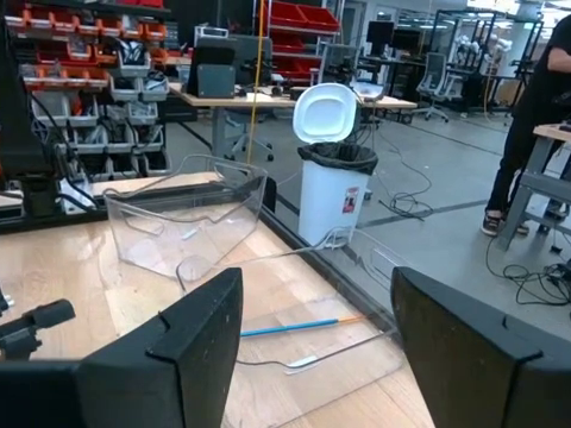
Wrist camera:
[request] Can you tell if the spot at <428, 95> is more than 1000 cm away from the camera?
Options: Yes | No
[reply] No
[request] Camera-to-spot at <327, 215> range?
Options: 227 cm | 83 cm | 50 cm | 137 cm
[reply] 227 cm
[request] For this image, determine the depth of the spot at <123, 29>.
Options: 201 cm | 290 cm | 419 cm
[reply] 201 cm
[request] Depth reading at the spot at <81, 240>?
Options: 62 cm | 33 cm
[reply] 62 cm
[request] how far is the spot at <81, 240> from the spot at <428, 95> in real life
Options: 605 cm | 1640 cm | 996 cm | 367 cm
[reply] 605 cm
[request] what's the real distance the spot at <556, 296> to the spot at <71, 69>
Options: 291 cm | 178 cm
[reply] 291 cm
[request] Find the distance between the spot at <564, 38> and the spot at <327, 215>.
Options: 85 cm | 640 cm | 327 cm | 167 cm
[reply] 167 cm
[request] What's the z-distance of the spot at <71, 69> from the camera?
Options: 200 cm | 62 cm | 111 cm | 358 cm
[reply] 200 cm
